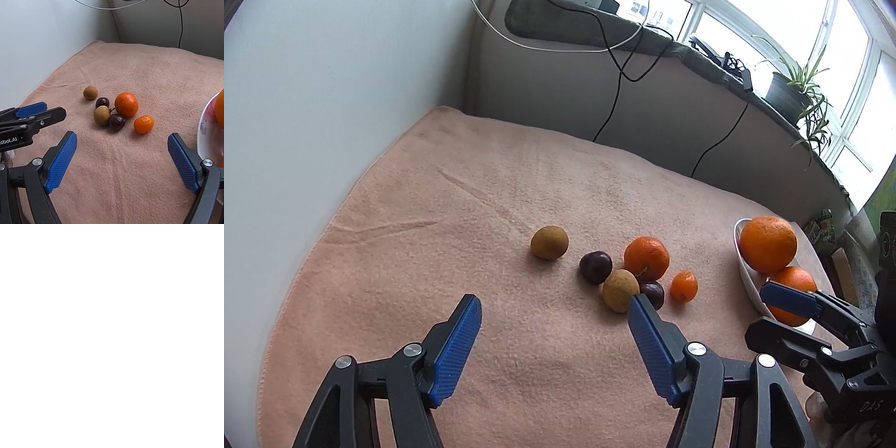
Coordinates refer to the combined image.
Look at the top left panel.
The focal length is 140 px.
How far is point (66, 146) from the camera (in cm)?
9.0
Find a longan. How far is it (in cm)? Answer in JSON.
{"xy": [101, 115], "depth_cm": 20.2}
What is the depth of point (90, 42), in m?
0.439
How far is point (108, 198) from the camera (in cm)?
13.1
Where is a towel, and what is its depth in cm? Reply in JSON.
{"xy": [120, 180], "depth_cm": 14.5}
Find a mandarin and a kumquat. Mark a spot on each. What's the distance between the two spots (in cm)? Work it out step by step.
Mandarin: at (126, 104), depth: about 19.6 cm
Kumquat: at (143, 124), depth: about 17.7 cm
Gap in the image plane: about 3.3 cm
Depth gap = 19.6 - 17.7 = 1.9 cm
Straight-line distance = sqrt(gap in the image plane^2 + depth gap^2) = sqrt(3.3^2 + 1.9^2) = 3.8 cm
